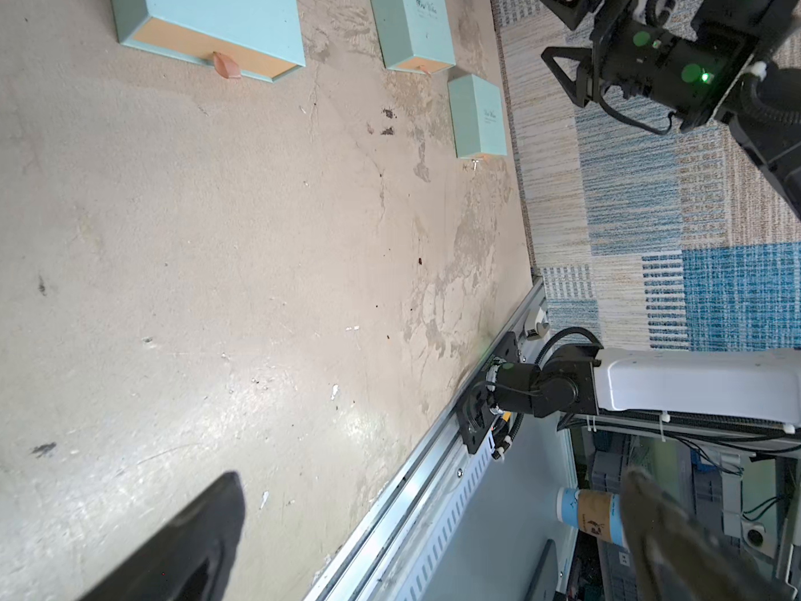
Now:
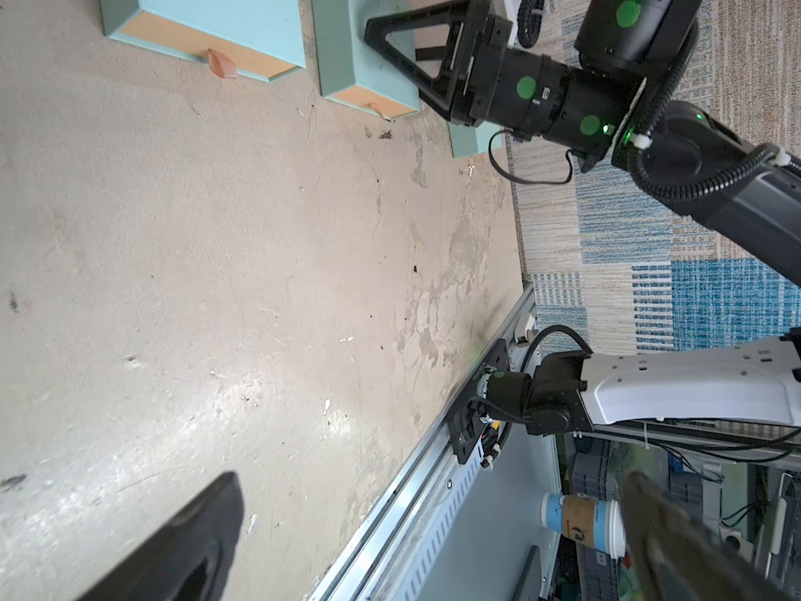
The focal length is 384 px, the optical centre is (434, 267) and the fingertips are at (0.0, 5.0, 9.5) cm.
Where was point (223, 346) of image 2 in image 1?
[233, 331]
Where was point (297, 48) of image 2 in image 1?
[297, 48]
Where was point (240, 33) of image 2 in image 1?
[242, 36]
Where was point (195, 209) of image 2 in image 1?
[204, 202]
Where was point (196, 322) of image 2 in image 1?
[208, 308]
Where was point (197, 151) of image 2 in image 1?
[206, 147]
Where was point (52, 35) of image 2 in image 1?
[72, 44]
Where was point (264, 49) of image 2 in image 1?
[266, 50]
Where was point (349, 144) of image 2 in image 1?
[351, 140]
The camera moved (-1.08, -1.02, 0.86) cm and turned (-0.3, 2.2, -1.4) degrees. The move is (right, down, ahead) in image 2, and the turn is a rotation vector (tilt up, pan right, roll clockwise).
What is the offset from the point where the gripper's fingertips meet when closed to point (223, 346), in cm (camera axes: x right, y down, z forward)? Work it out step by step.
Same point in image 1: (233, 331)
Lens distortion: small
Without the rotation = (233, 331) rotated by (0.3, -2.2, 1.4) degrees = (212, 325)
Shift in y = 325 - 346 = -21 px
Pixels from centre = 325 - 267 = 58 px
Depth = (focal length * move down - pixels from centre * move ahead) / shift = (384 * (-1.02) - 58 * 0.86) / (-21) = (-391.68 - 49.88) / (-21) = -441.56 / (-21) = 21.0 cm
Right of the camera: about -11.6 cm
Down from the camera: about 4.0 cm
Offset = (right, down, depth) - fingertips = (-11.6, 4.0, 21.0) - (0.0, 5.0, 9.5) = (-11.6, -1.0, 11.5) cm
Would the fingertips close on that exact spot? no
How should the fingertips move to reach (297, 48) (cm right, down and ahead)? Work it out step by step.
Same point in image 1: (297, 48)
Lens distortion: small, but non-square pixels can throw off triangulation
Depth by eye: about 22.0 cm
Right of the camera: about -7.8 cm
Down from the camera: about -11.8 cm
Offset = (right, down, depth) - fingertips = (-7.8, -11.8, 22.0) - (0.0, 5.0, 9.5) = (-7.8, -16.8, 12.5) cm
Would the fingertips close on that exact spot? no
